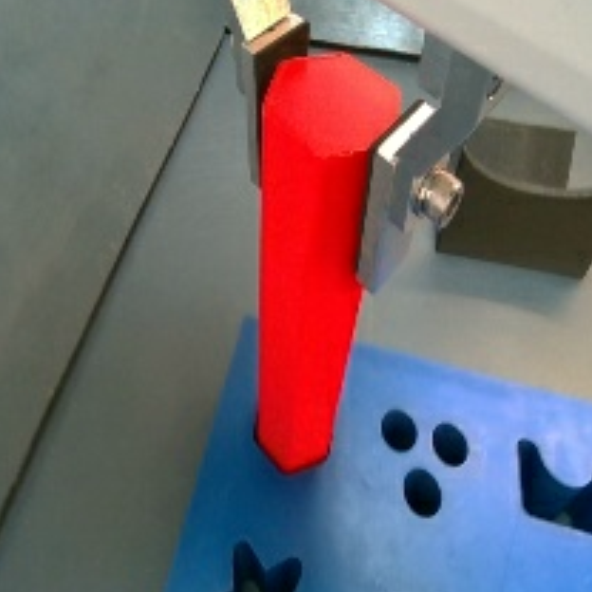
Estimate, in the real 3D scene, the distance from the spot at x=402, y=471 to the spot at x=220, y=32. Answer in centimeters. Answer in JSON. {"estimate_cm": 45.9}
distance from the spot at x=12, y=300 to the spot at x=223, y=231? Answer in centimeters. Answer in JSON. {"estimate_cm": 15.6}
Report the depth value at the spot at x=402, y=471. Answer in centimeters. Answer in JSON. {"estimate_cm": 22.0}
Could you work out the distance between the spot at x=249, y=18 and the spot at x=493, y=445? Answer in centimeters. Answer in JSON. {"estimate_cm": 19.2}
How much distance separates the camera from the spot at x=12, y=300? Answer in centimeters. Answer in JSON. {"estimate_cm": 27.6}
